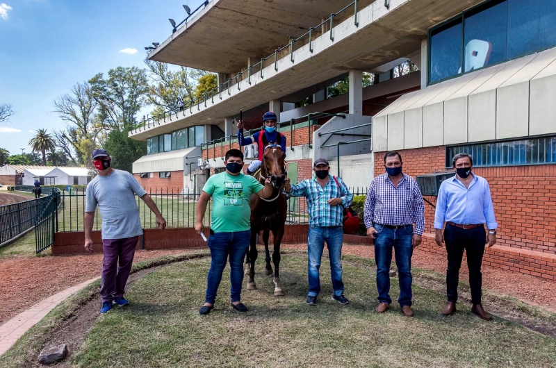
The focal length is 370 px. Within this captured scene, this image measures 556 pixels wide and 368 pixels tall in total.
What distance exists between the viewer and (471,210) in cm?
448

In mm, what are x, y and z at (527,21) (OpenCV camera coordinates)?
(6197, -4025, 9133)

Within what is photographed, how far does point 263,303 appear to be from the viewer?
5176mm

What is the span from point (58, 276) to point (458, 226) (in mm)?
7330

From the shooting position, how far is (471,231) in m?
4.54

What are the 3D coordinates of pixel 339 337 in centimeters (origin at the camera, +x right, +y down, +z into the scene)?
(67, 166, 398)

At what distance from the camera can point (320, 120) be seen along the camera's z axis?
72.8 feet

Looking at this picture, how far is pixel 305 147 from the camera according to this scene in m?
17.2

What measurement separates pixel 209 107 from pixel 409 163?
2199cm

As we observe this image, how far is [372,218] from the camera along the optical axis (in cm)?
489

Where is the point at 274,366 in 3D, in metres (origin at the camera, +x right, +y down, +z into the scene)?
(-0.03, 1.68, 3.39)

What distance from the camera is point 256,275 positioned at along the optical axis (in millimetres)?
6855

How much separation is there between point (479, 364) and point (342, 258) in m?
4.93

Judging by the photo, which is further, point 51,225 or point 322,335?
point 51,225

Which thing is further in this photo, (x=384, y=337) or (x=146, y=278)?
(x=146, y=278)

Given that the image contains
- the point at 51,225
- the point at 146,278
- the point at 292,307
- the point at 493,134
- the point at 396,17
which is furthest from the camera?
the point at 396,17

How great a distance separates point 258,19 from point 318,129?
10317 mm

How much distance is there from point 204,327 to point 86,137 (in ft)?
232

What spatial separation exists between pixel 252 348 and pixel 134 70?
217 ft

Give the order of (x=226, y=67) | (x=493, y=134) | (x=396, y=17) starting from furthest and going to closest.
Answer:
(x=226, y=67)
(x=396, y=17)
(x=493, y=134)

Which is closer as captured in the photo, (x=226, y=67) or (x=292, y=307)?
(x=292, y=307)

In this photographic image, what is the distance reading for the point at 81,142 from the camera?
2539 inches

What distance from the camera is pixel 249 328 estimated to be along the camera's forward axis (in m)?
4.23
